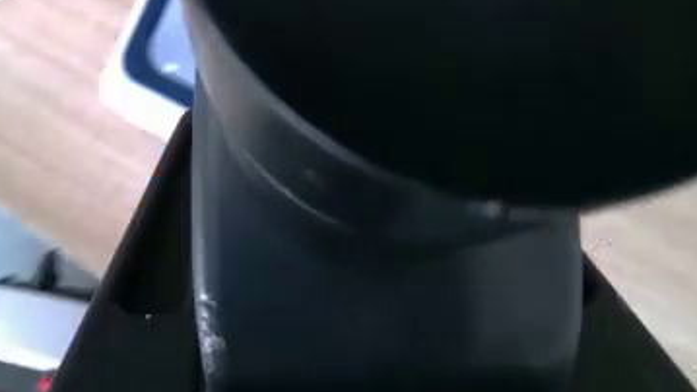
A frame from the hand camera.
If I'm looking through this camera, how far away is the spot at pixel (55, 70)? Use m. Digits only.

0.353

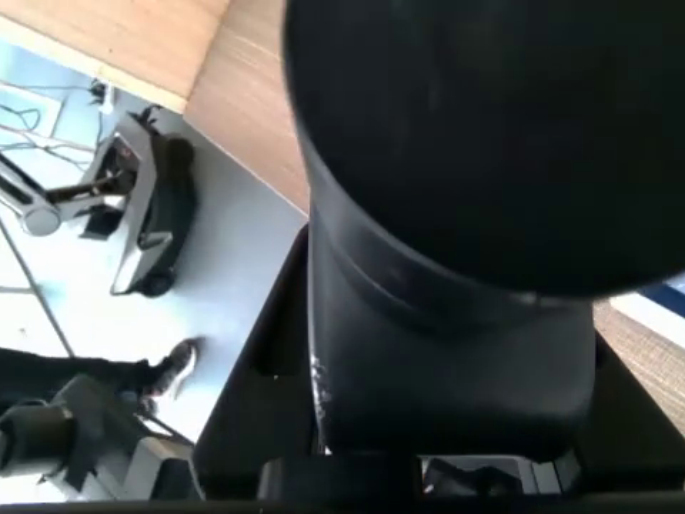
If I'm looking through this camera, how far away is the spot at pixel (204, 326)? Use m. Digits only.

1.593

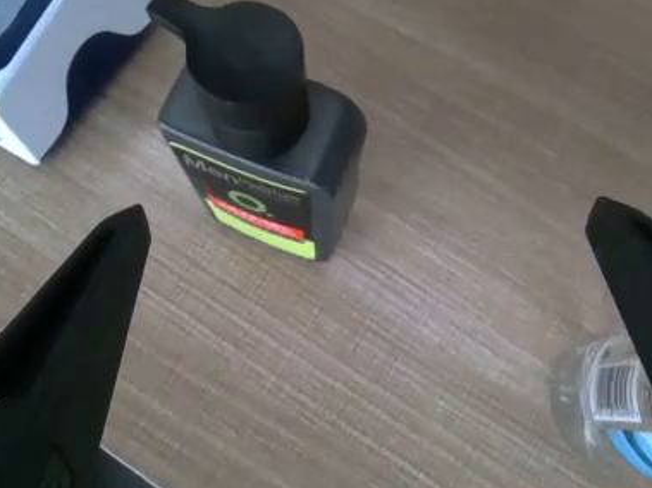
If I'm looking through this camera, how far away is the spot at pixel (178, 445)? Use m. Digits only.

0.252

